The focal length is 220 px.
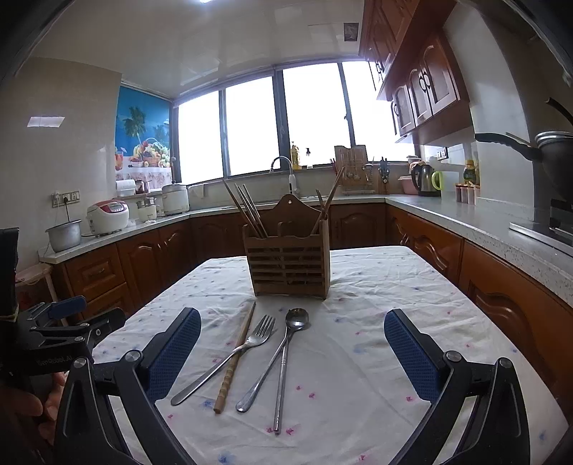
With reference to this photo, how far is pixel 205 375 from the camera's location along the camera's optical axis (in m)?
0.214

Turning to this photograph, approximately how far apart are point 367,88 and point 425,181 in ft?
3.947

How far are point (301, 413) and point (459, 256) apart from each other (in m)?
0.501

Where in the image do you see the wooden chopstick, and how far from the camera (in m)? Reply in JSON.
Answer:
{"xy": [236, 357], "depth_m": 0.246}

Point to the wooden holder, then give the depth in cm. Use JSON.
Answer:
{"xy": [288, 264], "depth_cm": 38.8}

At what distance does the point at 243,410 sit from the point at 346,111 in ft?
7.399

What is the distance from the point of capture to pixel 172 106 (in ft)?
6.665

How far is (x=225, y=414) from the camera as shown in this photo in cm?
16.4

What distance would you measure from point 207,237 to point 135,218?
0.656m

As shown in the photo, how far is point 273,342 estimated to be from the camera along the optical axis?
277 mm

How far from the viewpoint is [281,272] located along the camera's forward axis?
0.393 metres

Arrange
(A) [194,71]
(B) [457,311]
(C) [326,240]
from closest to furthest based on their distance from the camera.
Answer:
(B) [457,311]
(C) [326,240]
(A) [194,71]

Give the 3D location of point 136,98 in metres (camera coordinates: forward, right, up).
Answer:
(1.455, -1.590, 1.516)

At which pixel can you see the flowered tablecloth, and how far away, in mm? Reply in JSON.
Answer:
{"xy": [376, 322], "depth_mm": 289}

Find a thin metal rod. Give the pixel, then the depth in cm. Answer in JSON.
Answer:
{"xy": [282, 375], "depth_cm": 21.5}

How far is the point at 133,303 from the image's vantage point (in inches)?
39.74

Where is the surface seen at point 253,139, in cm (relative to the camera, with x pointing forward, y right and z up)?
(206.5, -38.3, 108.9)

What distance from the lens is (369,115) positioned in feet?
5.775

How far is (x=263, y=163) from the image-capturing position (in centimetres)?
211.2

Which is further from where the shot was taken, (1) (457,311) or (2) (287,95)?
(2) (287,95)

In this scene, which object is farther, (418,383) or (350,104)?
(350,104)

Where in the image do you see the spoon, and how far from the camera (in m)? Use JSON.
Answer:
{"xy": [275, 353], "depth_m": 0.250}
